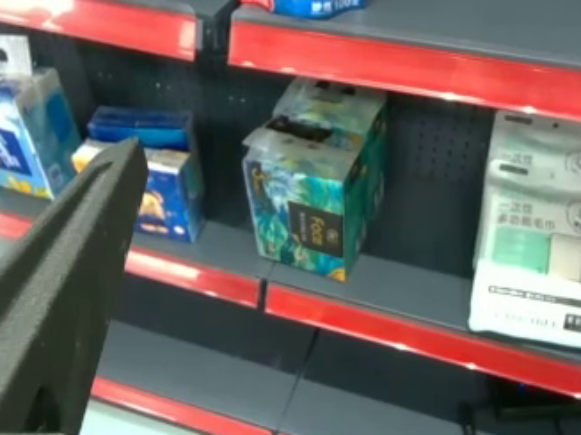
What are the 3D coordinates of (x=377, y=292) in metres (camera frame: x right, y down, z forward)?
(0.119, 0.099, 0.774)

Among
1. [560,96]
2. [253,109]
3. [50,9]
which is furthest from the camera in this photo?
[253,109]

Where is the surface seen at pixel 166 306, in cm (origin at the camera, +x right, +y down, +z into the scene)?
(-24.1, 17.6, 119.3)

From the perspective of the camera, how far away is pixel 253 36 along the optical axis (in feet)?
1.730

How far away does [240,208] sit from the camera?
0.896 meters

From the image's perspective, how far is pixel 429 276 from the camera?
31.26 inches

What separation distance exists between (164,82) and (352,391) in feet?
2.050

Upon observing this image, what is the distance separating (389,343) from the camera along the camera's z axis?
0.753m

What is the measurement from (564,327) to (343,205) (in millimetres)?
305

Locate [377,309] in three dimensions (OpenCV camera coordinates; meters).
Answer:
(0.116, 0.119, 0.751)

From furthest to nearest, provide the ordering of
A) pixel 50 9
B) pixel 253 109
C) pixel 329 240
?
pixel 253 109 > pixel 329 240 > pixel 50 9

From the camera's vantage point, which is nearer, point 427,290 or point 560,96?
point 560,96

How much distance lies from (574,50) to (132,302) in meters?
0.981

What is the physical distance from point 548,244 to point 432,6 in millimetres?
354

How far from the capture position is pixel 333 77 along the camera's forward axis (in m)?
0.511

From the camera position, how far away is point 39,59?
98.4 cm

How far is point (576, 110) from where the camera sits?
45.3 centimetres

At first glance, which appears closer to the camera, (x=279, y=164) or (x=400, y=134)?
(x=279, y=164)

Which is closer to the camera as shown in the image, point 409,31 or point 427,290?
point 409,31

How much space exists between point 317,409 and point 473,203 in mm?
454

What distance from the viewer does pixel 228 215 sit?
2.910 ft

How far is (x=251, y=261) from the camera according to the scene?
82.3cm

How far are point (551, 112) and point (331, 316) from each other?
409 millimetres
